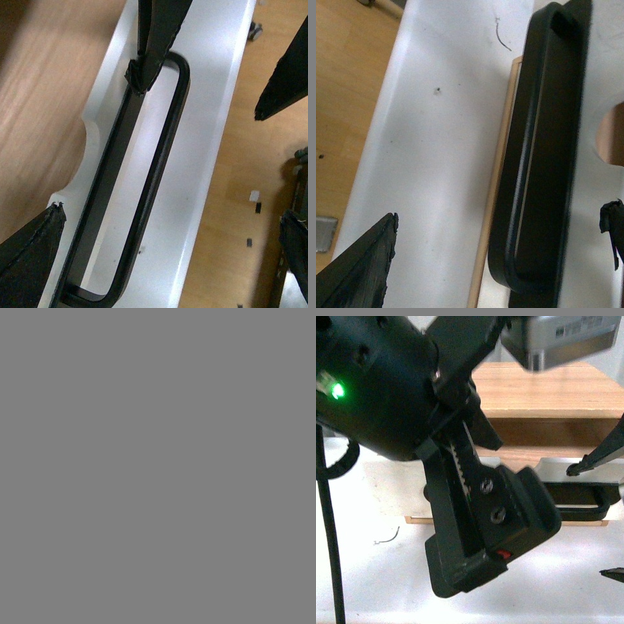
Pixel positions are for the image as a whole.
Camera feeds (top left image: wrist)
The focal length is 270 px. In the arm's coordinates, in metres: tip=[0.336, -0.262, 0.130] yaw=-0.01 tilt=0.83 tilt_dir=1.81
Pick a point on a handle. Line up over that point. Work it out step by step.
Handle: at (154, 180)
Spot straight below the gripper: (196, 220)
Offset right in the image ≈ -0.015 m
Offset up in the image ≈ 0.018 m
Image right, in the arm's axes = (cos(yaw), sin(yaw)) = (cos(-0.01), sin(-0.01)) = (1.000, -0.010)
Image up, in the arm's axes = (-sin(yaw), cos(yaw)) = (0.010, 1.000)
Move = offset right × image right + offset up × image up = -0.015 × (1.000, -0.010) + 0.018 × (0.010, 1.000) = (-0.015, 0.018) m
New position = tip + move = (0.336, -0.262) + (-0.015, 0.018) = (0.321, -0.244) m
Distance to move = √((-0.015)² + 0.018²) = 0.023 m
Lined up to begin with (within 0.02 m)? 0.023 ≥ 0.02, so no
